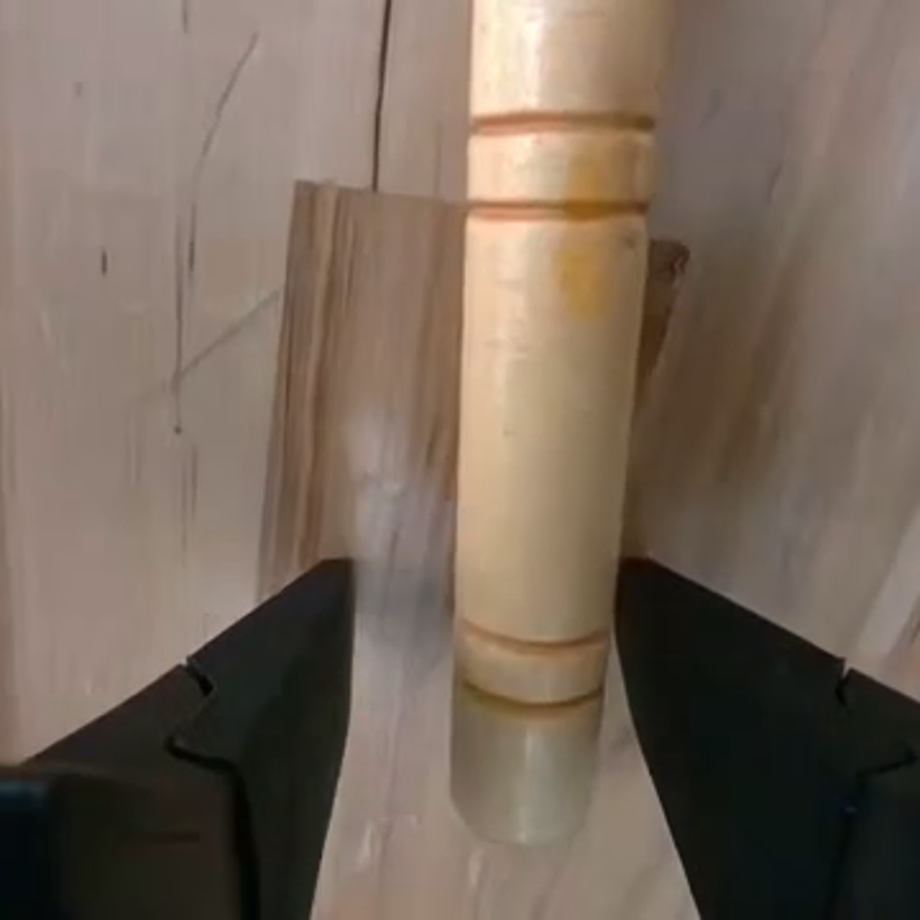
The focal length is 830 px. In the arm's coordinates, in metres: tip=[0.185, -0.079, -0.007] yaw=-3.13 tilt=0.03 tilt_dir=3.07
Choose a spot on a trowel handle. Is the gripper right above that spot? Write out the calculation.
Trowel handle: at (550, 384)
Going straight down, the gripper lands at: (486, 611)
Gap right in the picture ≈ 0.003 m
Gap up in the picture ≈ 0.036 m
Picture right, in the arm's axes = (cos(yaw), sin(yaw)) = (cos(-3.13), sin(-3.13)) = (-1.000, -0.012)
Picture up, in the arm's axes = (-sin(yaw), cos(yaw)) = (0.012, -1.000)
Move = gap right · picture right + gap up · picture up = 0.003 · (-1.000, -0.012) + 0.036 · (0.012, -1.000) = (-0.003, -0.036) m
New position = tip + move = (0.185, -0.079) + (-0.003, -0.036) = (0.182, -0.115) m
Distance to move = √((-0.003)² + (-0.036)²) = 0.036 m
Lined up (within 0.02 m)? 0.036 ≥ 0.02, so no
